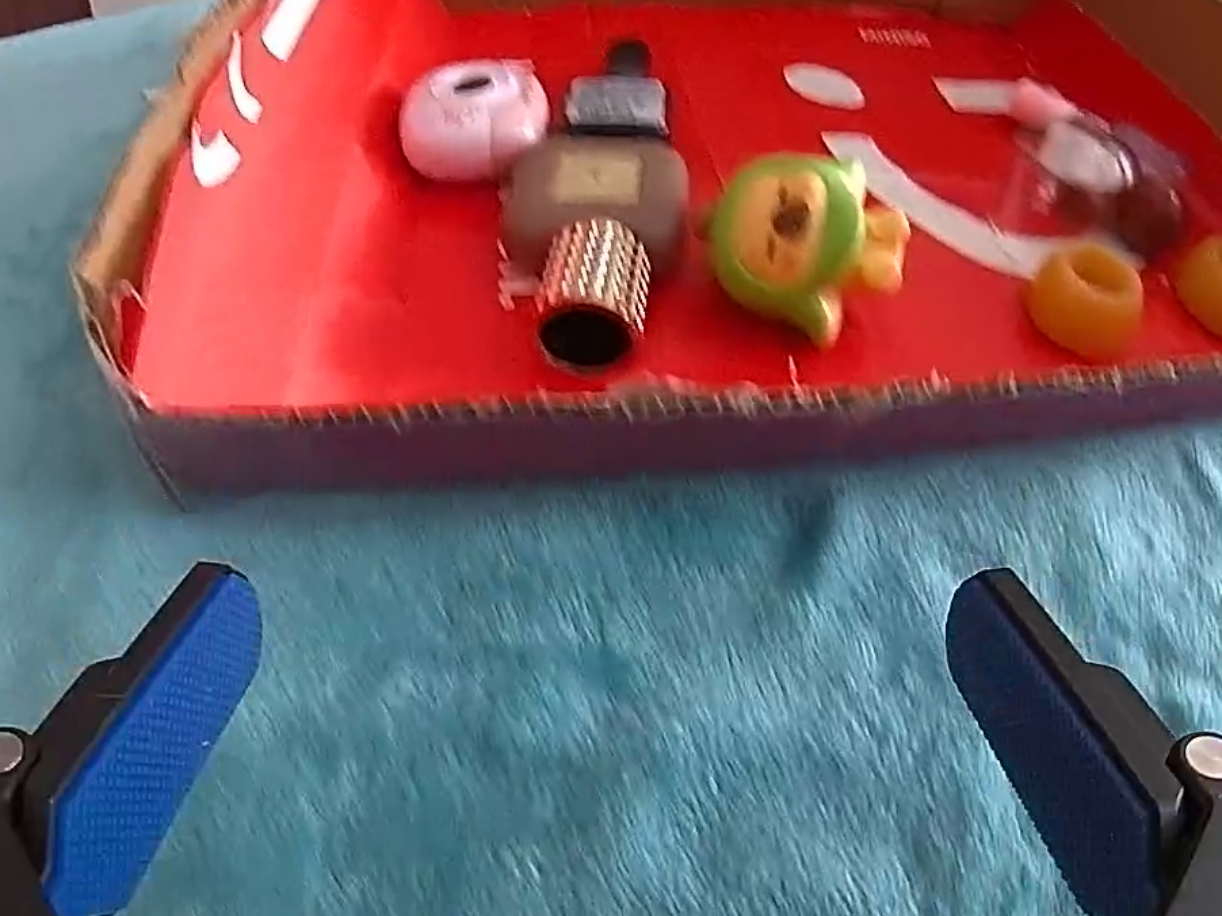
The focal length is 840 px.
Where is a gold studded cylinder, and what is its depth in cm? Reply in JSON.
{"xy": [596, 296], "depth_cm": 18.4}
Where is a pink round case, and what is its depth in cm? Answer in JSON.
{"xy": [468, 126], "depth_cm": 23.8}
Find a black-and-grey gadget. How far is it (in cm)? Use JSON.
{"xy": [614, 103], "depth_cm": 25.2}
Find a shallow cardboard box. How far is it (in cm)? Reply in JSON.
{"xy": [878, 408], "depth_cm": 14.9}
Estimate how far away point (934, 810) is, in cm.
12.7
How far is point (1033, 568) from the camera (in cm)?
16.4
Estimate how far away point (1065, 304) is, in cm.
20.5
